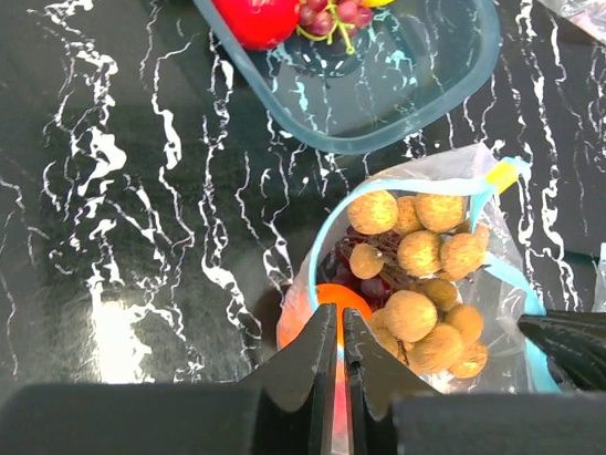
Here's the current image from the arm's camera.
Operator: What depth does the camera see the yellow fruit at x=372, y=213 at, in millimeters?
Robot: Roughly 235 millimeters.
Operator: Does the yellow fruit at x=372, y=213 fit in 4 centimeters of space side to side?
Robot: yes
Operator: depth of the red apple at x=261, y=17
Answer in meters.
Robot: Looks like 0.354 meters.
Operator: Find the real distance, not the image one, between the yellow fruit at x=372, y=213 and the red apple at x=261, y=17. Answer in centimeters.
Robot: About 22.8 centimeters, straight-line.
